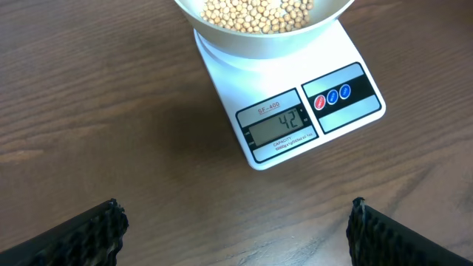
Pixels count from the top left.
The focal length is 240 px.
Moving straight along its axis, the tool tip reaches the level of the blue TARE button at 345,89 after 6.6 in.
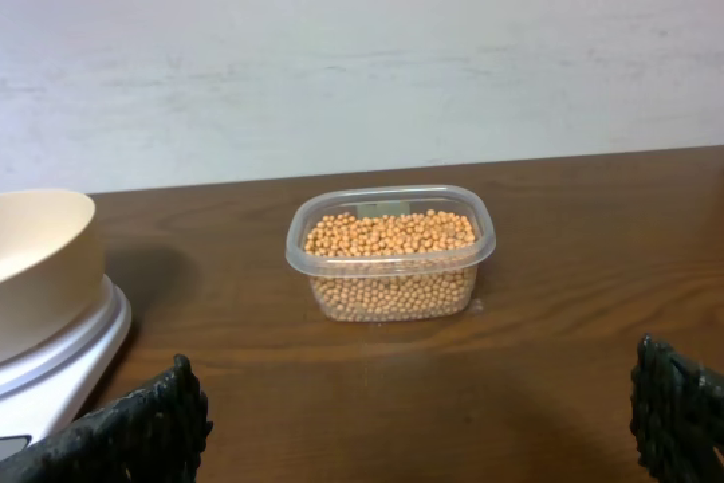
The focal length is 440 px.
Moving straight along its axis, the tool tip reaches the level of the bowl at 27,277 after 5.9 in.
